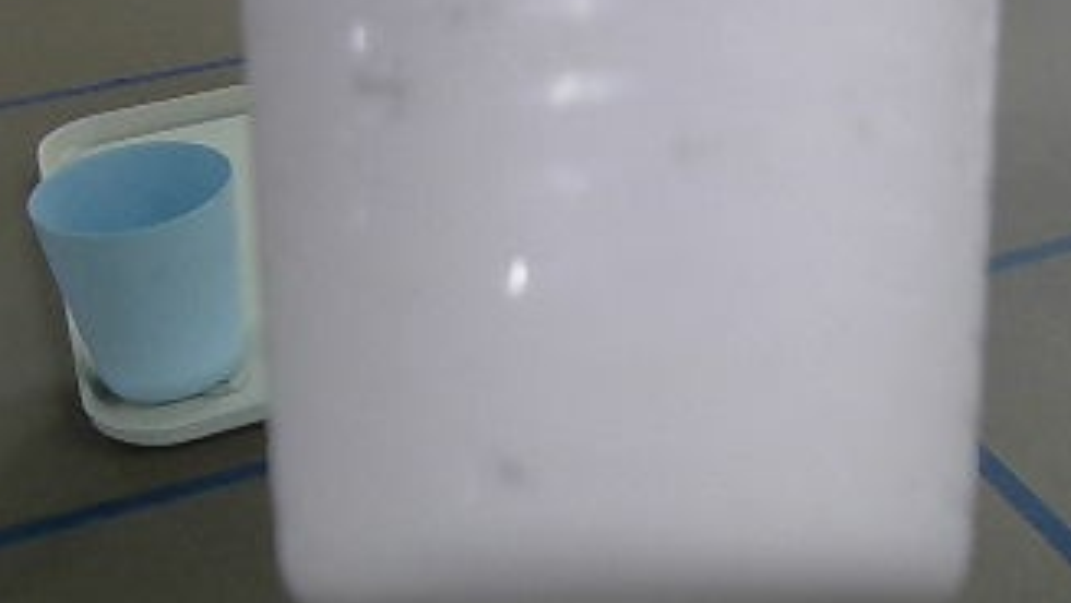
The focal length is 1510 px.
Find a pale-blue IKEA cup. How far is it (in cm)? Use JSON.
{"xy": [152, 316], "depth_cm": 58.1}
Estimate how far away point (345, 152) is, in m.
0.14
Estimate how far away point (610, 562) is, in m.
0.13
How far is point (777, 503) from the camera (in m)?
0.13
